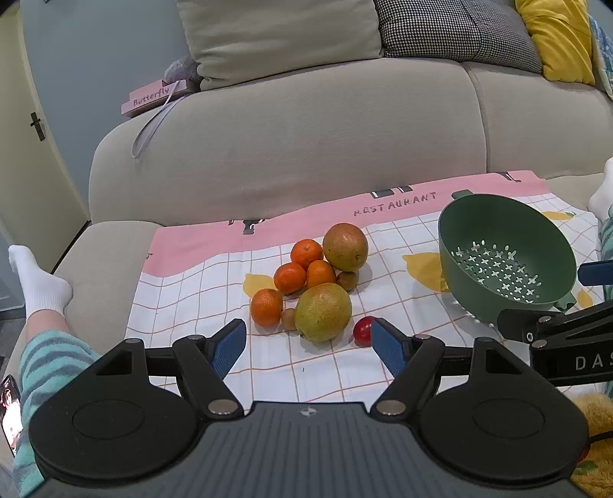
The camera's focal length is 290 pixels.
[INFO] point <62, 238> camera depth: 1087 mm.
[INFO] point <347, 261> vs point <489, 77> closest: Point <347, 261>.
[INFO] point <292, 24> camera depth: 445 mm.
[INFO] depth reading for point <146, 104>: 538 mm.
